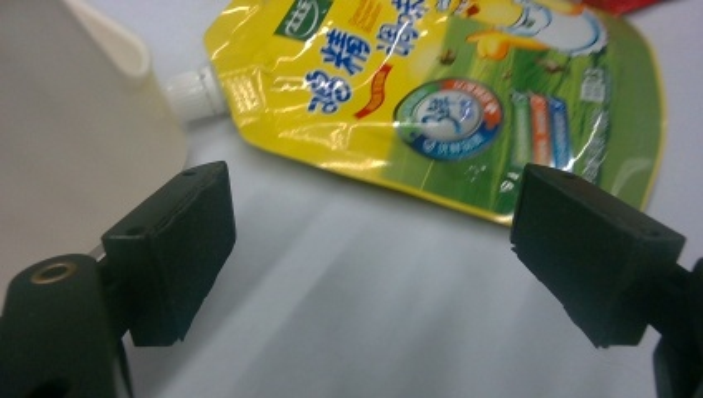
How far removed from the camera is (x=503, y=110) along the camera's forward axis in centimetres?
14.4

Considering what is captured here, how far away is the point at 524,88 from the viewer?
14.7cm

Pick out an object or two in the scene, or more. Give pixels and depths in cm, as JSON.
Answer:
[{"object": "yellow pouch", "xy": [431, 92], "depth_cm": 15.4}]

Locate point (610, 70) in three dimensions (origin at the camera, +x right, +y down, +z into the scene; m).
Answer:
(0.109, -0.054, 0.150)

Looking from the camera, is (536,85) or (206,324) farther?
(536,85)

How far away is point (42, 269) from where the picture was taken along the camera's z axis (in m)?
0.063

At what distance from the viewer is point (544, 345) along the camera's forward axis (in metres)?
0.114

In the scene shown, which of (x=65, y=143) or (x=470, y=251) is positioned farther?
(x=470, y=251)

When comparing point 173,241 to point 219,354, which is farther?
point 219,354

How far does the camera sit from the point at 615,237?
68 mm

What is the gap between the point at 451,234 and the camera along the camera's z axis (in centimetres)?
13.6

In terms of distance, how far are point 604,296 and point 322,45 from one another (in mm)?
151

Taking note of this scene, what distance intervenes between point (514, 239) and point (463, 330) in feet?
0.128

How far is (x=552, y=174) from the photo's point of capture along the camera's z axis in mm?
88

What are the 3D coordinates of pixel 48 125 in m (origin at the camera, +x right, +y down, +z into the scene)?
(-0.079, -0.019, 0.093)

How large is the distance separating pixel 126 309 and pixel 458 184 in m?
0.111

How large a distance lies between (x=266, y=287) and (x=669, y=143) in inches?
7.06

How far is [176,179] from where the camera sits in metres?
0.087
